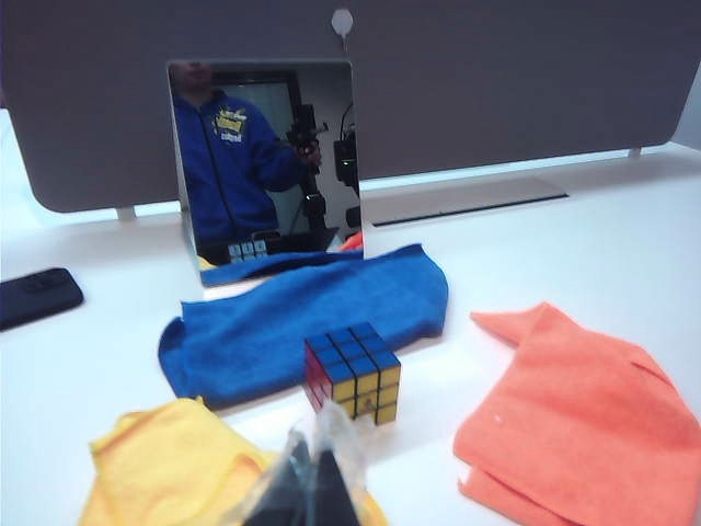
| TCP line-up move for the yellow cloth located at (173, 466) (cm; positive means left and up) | (11, -19) |
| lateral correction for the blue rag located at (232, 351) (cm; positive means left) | 11 |
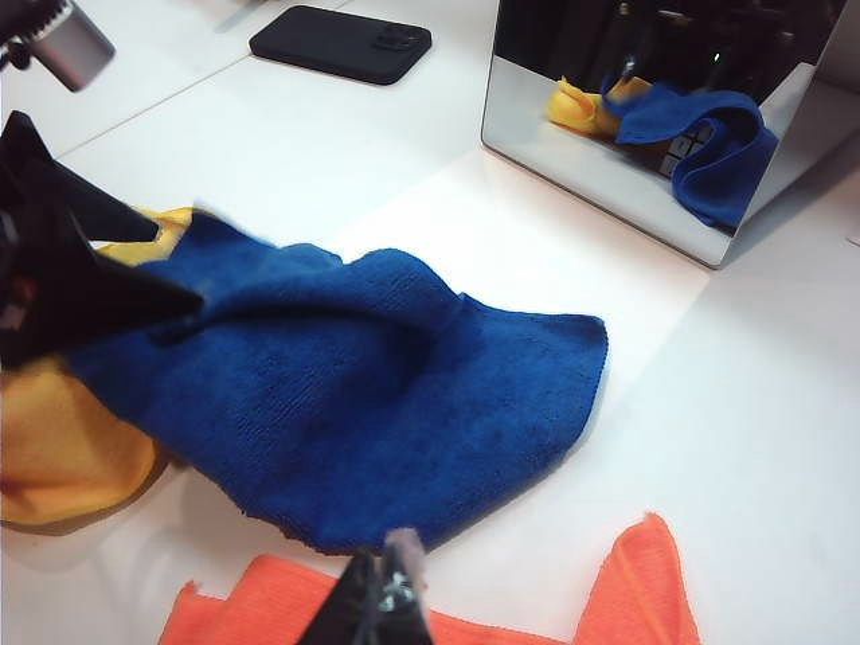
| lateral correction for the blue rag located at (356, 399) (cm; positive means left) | 3 |
